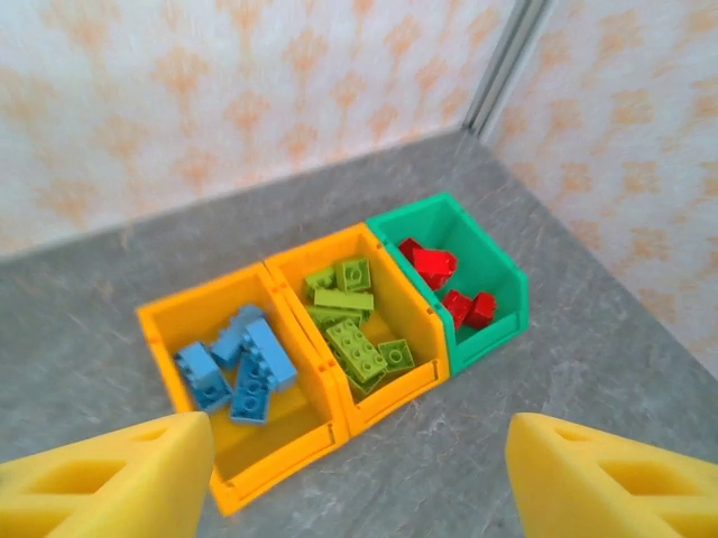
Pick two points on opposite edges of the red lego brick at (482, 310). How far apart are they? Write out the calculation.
Real span ~ 4.2 cm
Edges: (475, 327), (490, 294)
Span in the image = sqrt((490 - 475)**2 + (327 - 294)**2) = 36 px
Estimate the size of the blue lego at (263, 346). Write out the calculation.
Real span ~ 6.8 cm
Edges: (249, 323), (288, 387)
Span in the image = sqrt((288 - 249)**2 + (387 - 323)**2) = 75 px
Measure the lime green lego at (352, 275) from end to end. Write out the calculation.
Real span ~ 3.2 cm
Edges: (351, 261), (355, 290)
Span in the image = sqrt((355 - 351)**2 + (290 - 261)**2) = 29 px
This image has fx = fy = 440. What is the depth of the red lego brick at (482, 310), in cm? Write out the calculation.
Distance = focal length * real span / span in the image = 440 * 4.2 / 36 = 51.3 cm
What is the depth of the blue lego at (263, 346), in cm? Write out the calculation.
Distance = focal length * real span / span in the image = 440 * 6.8 / 75 = 39.9 cm
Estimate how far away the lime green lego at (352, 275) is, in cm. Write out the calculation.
Distance = focal length * real span / span in the image = 440 * 3.2 / 29 = 48.6 cm
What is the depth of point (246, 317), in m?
0.439
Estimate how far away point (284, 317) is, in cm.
39.8
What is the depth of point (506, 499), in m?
0.418
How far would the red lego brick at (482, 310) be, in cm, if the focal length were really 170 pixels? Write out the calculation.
Distance = focal length * real span / span in the image = 170 * 4.2 / 36 = 19.8 cm
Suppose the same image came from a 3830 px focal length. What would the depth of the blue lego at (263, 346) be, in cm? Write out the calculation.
Distance = focal length * real span / span in the image = 3830 * 6.8 / 75 = 347.3 cm
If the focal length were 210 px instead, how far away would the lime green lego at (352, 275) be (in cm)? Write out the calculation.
Distance = focal length * real span / span in the image = 210 * 3.2 / 29 = 23.2 cm
